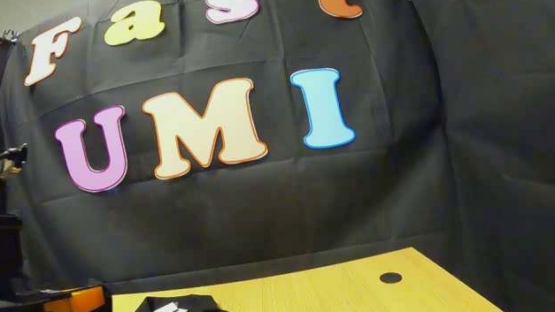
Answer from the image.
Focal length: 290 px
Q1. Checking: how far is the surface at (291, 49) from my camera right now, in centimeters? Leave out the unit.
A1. 92.4

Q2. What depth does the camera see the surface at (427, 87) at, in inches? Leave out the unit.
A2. 37.2

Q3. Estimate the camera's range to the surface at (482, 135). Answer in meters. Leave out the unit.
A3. 0.792

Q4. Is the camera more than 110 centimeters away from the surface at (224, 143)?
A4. no

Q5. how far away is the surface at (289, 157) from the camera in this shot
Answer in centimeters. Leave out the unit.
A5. 88.1

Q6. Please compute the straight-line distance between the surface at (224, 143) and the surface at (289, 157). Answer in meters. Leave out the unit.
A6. 0.200

